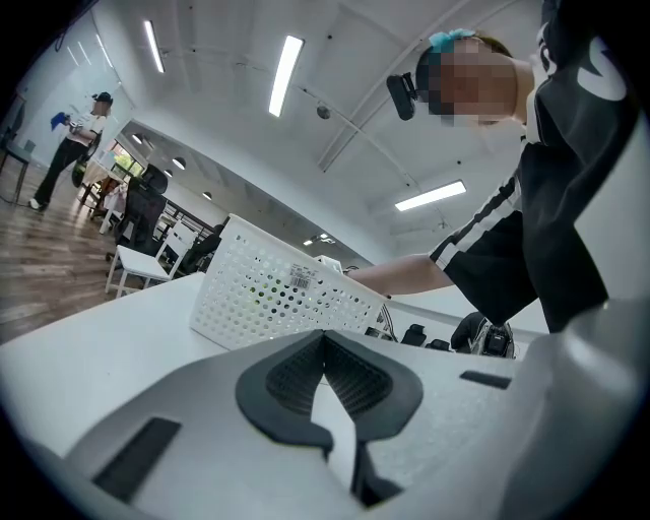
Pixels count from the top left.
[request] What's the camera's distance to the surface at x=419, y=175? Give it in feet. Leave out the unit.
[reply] 7.4
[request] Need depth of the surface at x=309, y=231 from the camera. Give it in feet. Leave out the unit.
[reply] 16.2
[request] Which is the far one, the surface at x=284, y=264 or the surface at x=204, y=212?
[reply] surface at x=204, y=212
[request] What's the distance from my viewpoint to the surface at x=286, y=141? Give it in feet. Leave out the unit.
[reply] 9.7
